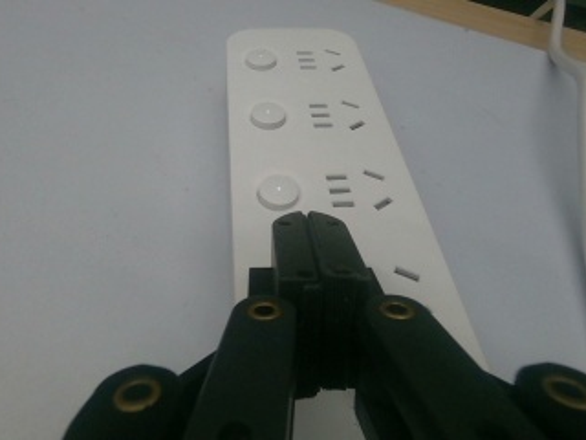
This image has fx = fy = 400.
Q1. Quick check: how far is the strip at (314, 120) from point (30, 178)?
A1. around 13.1 cm

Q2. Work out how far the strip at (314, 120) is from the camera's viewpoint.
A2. around 16.8 cm

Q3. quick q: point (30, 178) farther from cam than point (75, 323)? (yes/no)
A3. yes

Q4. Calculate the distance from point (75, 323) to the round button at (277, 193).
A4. around 8.5 cm

